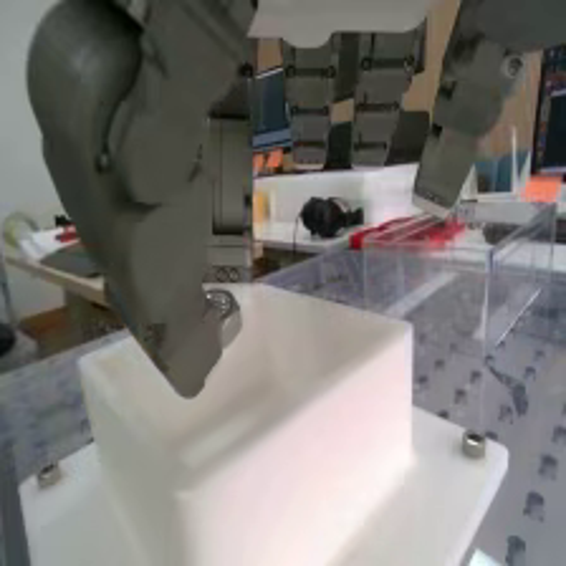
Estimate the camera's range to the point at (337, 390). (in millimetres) 118 mm
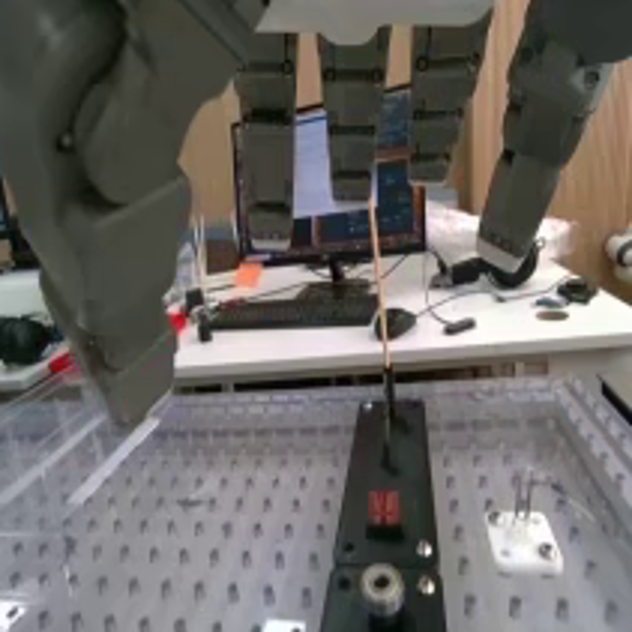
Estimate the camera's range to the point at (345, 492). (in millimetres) 317 mm
